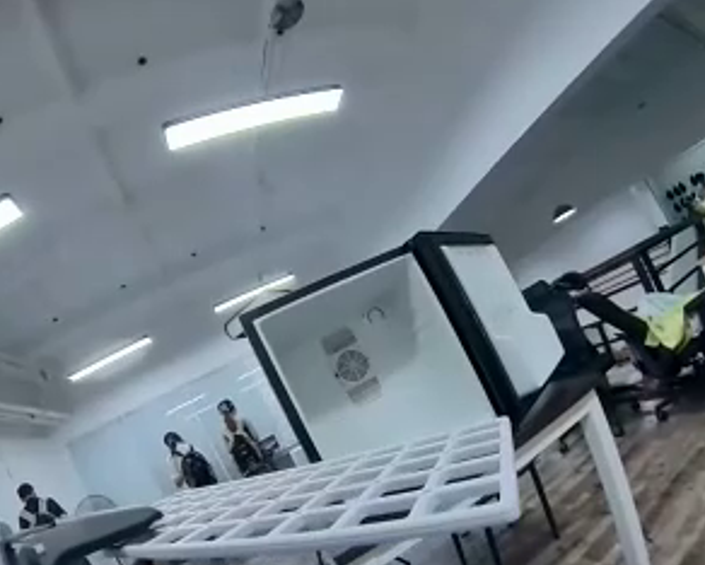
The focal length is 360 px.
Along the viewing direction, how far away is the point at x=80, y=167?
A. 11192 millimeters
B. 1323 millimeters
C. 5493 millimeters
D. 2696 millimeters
D
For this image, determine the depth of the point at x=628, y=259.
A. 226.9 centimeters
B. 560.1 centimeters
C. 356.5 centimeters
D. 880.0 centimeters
A
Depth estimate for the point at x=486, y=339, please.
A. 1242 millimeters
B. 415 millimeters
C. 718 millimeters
C
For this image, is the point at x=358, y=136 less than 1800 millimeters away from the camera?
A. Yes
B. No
B
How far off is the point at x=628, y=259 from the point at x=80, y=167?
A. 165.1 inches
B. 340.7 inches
A
